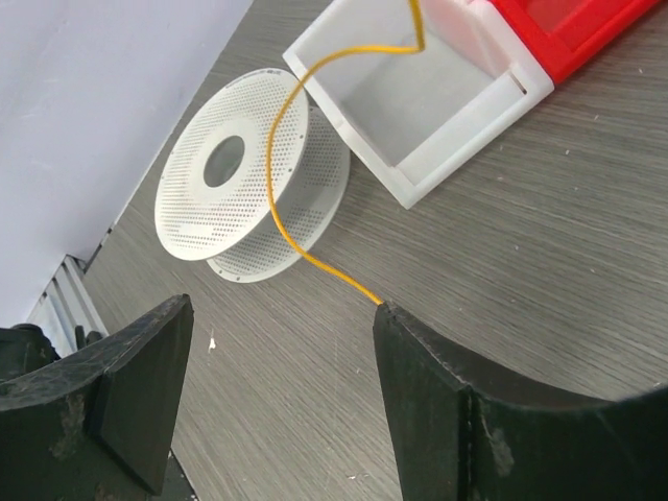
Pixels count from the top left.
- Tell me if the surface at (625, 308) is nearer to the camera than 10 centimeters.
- no
